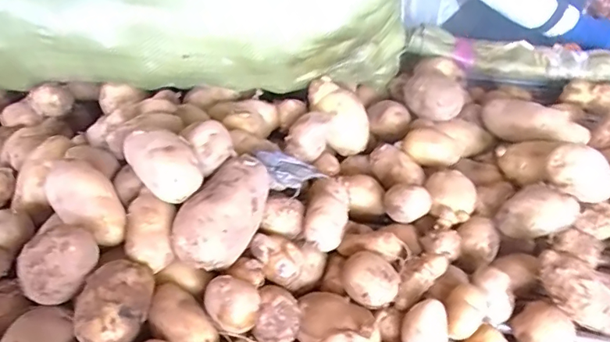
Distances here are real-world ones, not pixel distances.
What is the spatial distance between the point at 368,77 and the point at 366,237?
0.298 metres

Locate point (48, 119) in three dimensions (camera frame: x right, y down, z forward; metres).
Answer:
(-0.386, -0.078, 0.751)

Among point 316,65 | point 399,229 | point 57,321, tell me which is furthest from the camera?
point 316,65

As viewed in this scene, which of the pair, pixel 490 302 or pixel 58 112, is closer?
pixel 490 302

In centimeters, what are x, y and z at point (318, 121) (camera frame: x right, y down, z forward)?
(1.8, -6.7, 66.9)

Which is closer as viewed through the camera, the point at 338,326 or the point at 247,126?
the point at 338,326

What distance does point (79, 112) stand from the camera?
0.770 m

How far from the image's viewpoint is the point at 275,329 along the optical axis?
498 mm

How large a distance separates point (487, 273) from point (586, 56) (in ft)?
1.615

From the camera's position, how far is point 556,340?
20.17 inches

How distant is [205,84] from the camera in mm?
696

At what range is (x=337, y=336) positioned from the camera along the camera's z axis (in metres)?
0.489

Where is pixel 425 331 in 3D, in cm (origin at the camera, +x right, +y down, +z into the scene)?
(12.0, 16.0, 49.6)

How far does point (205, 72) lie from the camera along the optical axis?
0.655 m

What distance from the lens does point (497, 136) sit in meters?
0.724

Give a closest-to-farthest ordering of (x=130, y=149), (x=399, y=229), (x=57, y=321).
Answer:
(x=57, y=321)
(x=130, y=149)
(x=399, y=229)

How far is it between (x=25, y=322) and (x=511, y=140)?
0.628 metres

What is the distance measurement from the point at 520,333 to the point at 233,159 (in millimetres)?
354

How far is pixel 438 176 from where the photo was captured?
633 mm

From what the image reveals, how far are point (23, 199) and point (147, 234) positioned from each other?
0.618 ft

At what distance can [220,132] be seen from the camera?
53.7 centimetres

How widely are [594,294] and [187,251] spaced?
1.326 ft

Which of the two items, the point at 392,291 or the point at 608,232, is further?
the point at 608,232
